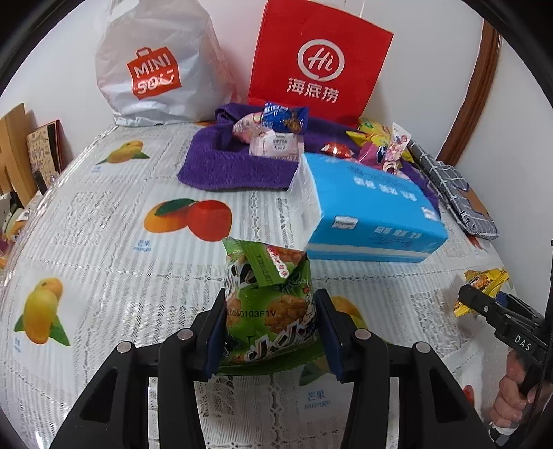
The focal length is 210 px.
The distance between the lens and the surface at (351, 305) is 6 inches.
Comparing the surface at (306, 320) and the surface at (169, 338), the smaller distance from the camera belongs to the surface at (169, 338).
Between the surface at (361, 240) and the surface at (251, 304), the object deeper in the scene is the surface at (361, 240).
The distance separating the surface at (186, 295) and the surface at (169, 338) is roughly 3 inches.
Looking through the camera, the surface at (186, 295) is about 5 inches away.
